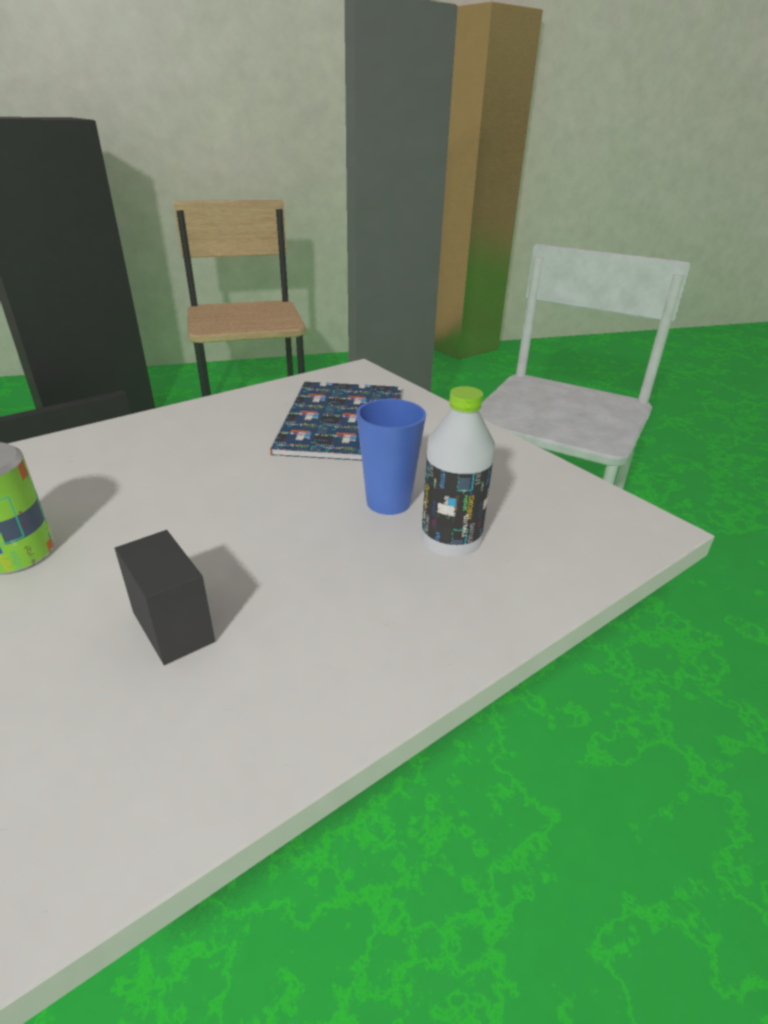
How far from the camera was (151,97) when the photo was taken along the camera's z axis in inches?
101.36

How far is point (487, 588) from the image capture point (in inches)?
22.93

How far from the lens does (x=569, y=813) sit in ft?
3.969

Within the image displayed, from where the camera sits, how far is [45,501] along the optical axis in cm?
69.1

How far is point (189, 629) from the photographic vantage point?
19.36 inches

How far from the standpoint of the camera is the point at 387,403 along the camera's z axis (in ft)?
2.199

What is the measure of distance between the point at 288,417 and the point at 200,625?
1.426ft

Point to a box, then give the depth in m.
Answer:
[166, 595], 0.462 m

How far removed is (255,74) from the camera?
103.40 inches

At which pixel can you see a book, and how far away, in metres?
[327, 420], 0.860 metres

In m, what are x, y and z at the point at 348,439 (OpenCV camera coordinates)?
(-0.048, -0.098, 0.813)

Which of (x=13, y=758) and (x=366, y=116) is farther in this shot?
(x=366, y=116)

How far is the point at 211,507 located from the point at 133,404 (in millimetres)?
2139

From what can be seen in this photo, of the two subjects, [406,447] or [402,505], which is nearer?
[406,447]

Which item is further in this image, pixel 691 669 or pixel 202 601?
pixel 691 669

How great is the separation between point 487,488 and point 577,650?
112.9 centimetres

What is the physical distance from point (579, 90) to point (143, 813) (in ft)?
12.035

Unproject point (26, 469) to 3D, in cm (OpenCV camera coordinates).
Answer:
(-33.8, -4.0, 56.7)

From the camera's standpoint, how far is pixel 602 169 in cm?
325.1
